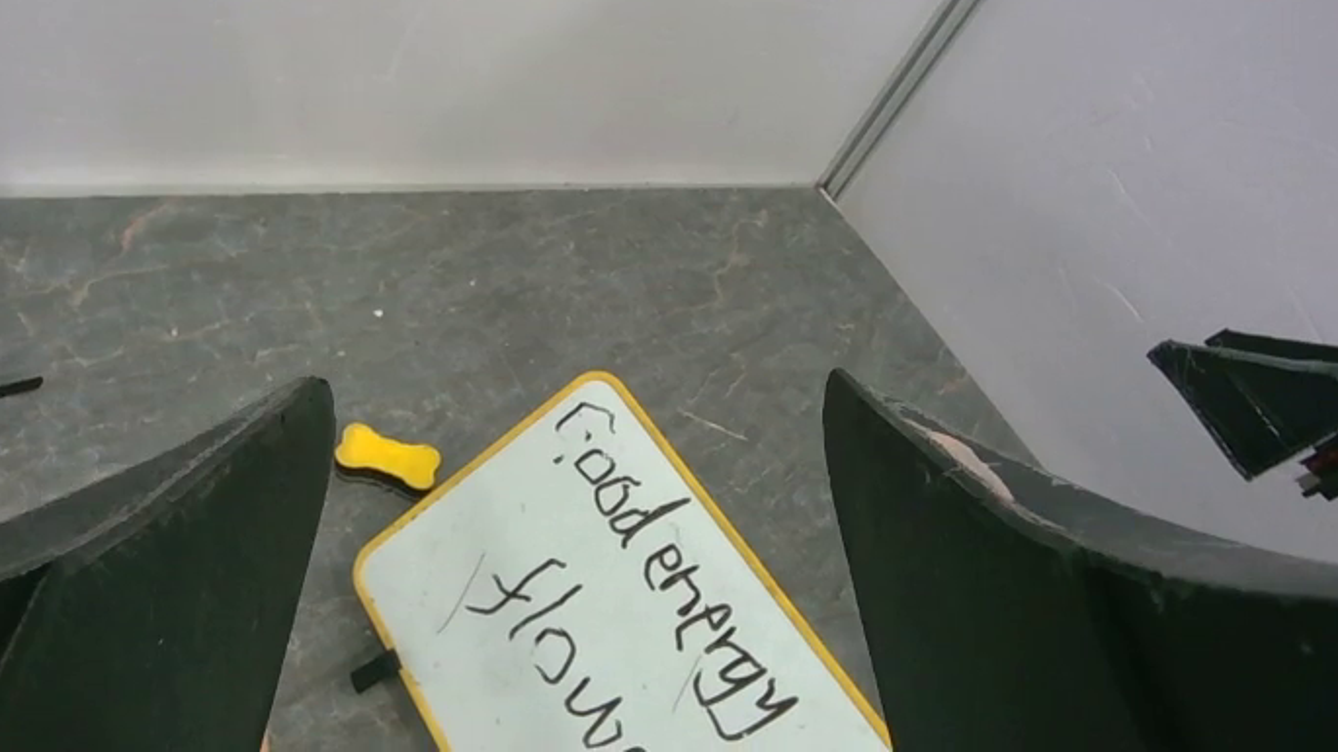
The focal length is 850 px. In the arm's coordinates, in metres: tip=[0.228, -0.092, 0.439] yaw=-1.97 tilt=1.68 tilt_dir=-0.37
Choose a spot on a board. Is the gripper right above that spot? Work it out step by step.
Board: pixel (586, 620)
Spot straight below the gripper: below the picture
Offset right in the picture ≈ 0.117 m
Offset up in the picture ≈ 0.119 m
Picture right, in the arm's axes = (cos(yaw), sin(yaw)) = (cos(-1.97), sin(-1.97)) = (-0.389, -0.921)
Picture up, in the arm's axes = (-sin(yaw), cos(yaw)) = (0.921, -0.389)
Move = offset right · picture right + offset up · picture up = 0.117 · (-0.389, -0.921) + 0.119 · (0.921, -0.389) = (0.064, -0.154) m
Goal = tip + move = (0.228, -0.092) + (0.064, -0.154) = (0.292, -0.246) m
Length of the move = √(0.064² + (-0.154)²) = 0.167 m
Lined up (within 0.02 m)? 0.167 ≥ 0.02, so no
